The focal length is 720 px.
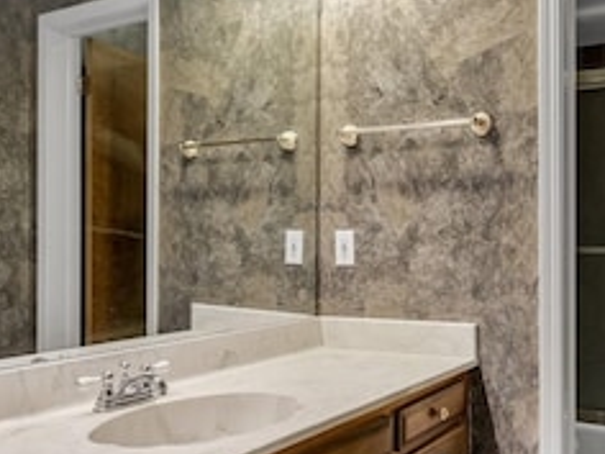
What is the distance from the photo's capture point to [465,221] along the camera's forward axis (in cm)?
211

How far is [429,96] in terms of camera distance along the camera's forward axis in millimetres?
2184

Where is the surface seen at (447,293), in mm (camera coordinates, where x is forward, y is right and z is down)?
(2133, 441, 204)

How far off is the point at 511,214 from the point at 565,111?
33 centimetres

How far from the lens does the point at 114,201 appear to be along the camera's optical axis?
1.77m

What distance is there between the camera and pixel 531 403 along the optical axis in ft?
6.54

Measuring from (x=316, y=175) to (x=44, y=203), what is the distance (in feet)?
3.39

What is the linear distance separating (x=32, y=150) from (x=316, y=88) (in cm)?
111

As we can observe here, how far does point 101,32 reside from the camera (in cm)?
173

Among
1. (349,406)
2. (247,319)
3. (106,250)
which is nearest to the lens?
(349,406)

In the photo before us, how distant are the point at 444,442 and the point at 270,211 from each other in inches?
34.3

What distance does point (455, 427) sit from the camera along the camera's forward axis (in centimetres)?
197

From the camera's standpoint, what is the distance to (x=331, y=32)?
7.83 feet

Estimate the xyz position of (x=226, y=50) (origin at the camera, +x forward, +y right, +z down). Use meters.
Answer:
(2.19, -0.22, -0.53)

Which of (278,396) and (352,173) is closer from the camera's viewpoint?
(278,396)

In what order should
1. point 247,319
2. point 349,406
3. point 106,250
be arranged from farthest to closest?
point 247,319 → point 106,250 → point 349,406

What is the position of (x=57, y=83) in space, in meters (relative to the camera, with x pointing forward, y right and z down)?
(1.59, -0.52, -0.31)

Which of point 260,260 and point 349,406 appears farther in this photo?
point 260,260

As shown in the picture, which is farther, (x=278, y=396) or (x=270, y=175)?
(x=270, y=175)

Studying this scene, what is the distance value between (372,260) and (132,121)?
86 centimetres

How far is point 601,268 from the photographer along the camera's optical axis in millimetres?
3566

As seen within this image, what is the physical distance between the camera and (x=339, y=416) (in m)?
1.38

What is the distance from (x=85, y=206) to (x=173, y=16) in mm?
625
